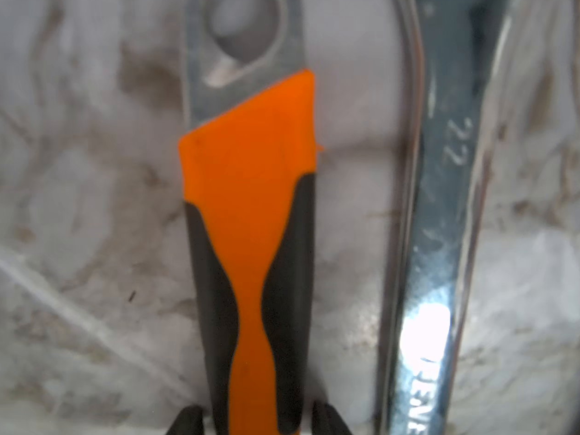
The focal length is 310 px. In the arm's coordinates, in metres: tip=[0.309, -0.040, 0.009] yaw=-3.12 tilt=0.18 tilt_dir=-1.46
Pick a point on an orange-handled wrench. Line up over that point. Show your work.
Orange-handled wrench: pixel (249, 226)
Spot straight below the gripper: (260, 420)
Offset right in the image ≈ -0.002 m
Offset up in the image ≈ 0.061 m
Image right, in the arm's axes = (cos(yaw), sin(yaw)) = (cos(-3.12), sin(-3.12)) = (-1.000, -0.022)
Image up, in the arm's axes = (-sin(yaw), cos(yaw)) = (0.022, -1.000)
Move = offset right * image right + offset up * image up = -0.002 * (-1.000, -0.022) + 0.061 * (0.022, -1.000) = (0.003, -0.061) m
New position = tip + move = (0.309, -0.040) + (0.003, -0.061) = (0.312, -0.101) m
Length of the move = sqrt(0.003^2 + (-0.061)^2) = 0.061 m
Lined up already (within 0.02 m)? 0.061 >= 0.02, so no
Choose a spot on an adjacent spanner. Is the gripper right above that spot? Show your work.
Adjacent spanner: pixel (431, 245)
Spot straight below the gripper: (260, 420)
Offset right in the image ≈ 0.040 m
Offset up in the image ≈ 0.054 m
Image right, in the arm's axes = (cos(yaw), sin(yaw)) = (cos(-3.12), sin(-3.12)) = (-1.000, -0.022)
Image up, in the arm's axes = (-sin(yaw), cos(yaw)) = (0.022, -1.000)
Move = offset right * image right + offset up * image up = 0.040 * (-1.000, -0.022) + 0.054 * (0.022, -1.000) = (-0.039, -0.055) m
New position = tip + move = (0.309, -0.040) + (-0.039, -0.055) = (0.270, -0.095) m
Length of the move = sqrt((-0.039)^2 + (-0.055)^2) = 0.067 m
Lined up (within 0.02 m)? 0.067 >= 0.02, so no
